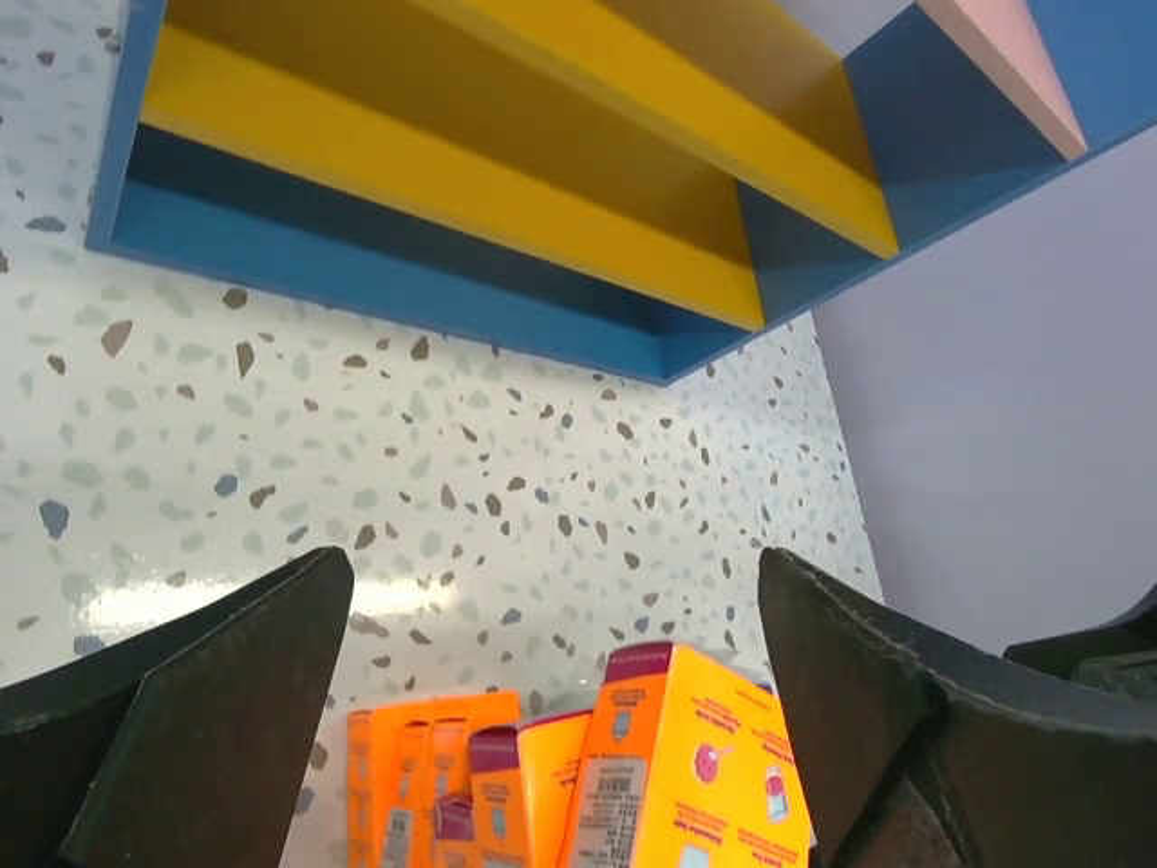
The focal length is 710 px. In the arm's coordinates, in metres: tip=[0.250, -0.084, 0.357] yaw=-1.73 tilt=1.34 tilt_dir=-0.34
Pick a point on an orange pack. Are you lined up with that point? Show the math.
Orange pack: at (525, 767)
Where the gripper would land if lowered vertically: (199, 691)
Gap right in the picture ~ 0.086 m
Gap up in the picture ~ -0.040 m
Picture right, in the arm's axes = (cos(yaw), sin(yaw)) = (cos(-1.73), sin(-1.73)) = (-0.159, -0.987)
Picture up, in the arm's axes = (-sin(yaw), cos(yaw)) = (0.987, -0.159)
Move = gap right * picture right + gap up * picture up = 0.086 * (-0.159, -0.987) + (-0.040) * (0.987, -0.159) = (-0.053, -0.079) m
Target = tip + move = (0.250, -0.084) + (-0.053, -0.079) = (0.197, -0.163) m
Distance to move = sqrt((-0.053)**2 + (-0.079)**2) = 0.095 m
Lined up (within 0.02 m)? 0.095 >= 0.02, so no
